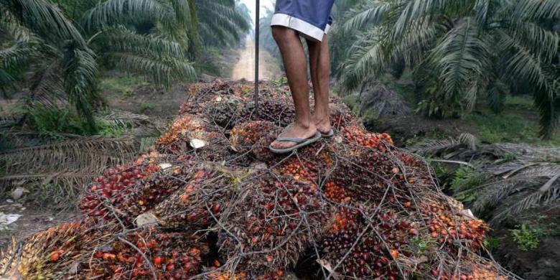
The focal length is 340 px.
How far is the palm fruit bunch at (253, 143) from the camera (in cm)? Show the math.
Opposite edges: (229, 134), (277, 134)
Actual size ≈ 29.3 cm
Size in the image = 277 − 229 = 48 px
Depth = focal length × actual size ÷ size in the image = 340 × 29.3 ÷ 48 = 207.5 cm
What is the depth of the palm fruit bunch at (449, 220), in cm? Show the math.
Opposite edges: (420, 206), (482, 244)
Actual size ≈ 33.1 cm
Size in the image = √((482 − 420)² + (244 − 206)²) = 73 px
Depth = focal length × actual size ÷ size in the image = 340 × 33.1 ÷ 73 = 154.2 cm
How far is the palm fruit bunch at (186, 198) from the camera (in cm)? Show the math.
Opposite edges: (161, 226), (222, 172)
Actual size ≈ 32.5 cm
Size in the image = √((222 − 161)² + (226 − 172)²) = 81 px
Depth = focal length × actual size ÷ size in the image = 340 × 32.5 ÷ 81 = 136.4 cm
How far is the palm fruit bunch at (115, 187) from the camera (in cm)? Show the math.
Opposite edges: (81, 210), (155, 154)
Actual size ≈ 40.3 cm
Size in the image = √((155 − 81)² + (210 − 154)²) = 93 px
Depth = focal length × actual size ÷ size in the image = 340 × 40.3 ÷ 93 = 147.3 cm
